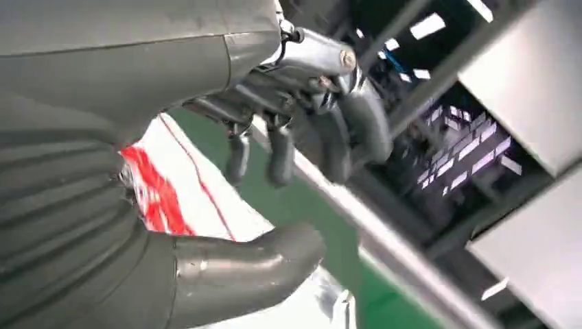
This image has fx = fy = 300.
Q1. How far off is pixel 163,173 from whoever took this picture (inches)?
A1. The depth is 10.6 in.

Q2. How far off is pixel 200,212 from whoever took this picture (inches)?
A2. The depth is 10.5 in.

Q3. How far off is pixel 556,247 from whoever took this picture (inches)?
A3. The depth is 74.3 in.

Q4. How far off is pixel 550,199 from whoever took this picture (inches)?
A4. The depth is 73.0 in.

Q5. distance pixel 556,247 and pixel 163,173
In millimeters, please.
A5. Just about 2485 mm.

